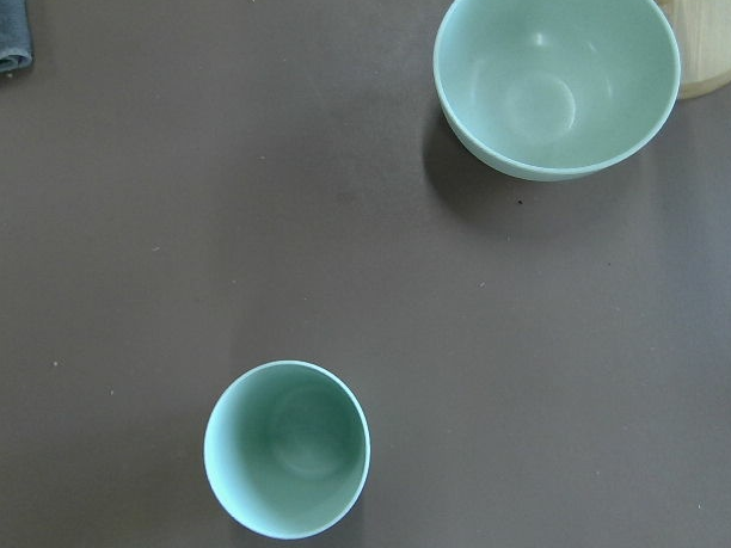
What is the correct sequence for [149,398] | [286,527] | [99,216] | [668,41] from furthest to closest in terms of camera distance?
[99,216], [149,398], [668,41], [286,527]

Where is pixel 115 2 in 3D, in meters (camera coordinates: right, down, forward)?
(-0.180, -0.195, 0.394)

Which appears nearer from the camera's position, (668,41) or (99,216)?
(668,41)

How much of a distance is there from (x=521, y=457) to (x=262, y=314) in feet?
0.579

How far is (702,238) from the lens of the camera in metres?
0.339

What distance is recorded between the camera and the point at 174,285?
0.352 metres

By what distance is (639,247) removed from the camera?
34.0 centimetres

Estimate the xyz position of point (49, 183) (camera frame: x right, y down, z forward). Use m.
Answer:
(-0.213, -0.061, 0.370)

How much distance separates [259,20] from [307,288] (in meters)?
0.194

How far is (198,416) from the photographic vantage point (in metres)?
0.336

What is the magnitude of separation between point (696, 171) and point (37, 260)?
1.402ft

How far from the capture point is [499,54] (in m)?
0.351

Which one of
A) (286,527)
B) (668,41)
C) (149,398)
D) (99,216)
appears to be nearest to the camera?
(286,527)

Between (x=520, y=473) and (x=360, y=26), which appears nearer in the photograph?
(x=520, y=473)

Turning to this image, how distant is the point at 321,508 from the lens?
270mm

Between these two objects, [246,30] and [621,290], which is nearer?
[621,290]

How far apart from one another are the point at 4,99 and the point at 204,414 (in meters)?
0.265

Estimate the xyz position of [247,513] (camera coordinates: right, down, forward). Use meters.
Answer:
(-0.054, 0.110, 0.254)

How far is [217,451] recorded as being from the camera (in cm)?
26.2

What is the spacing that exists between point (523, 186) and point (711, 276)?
0.124m

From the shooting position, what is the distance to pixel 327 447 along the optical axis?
327mm

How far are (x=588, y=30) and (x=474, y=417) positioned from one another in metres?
0.244

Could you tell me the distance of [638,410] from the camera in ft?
1.057
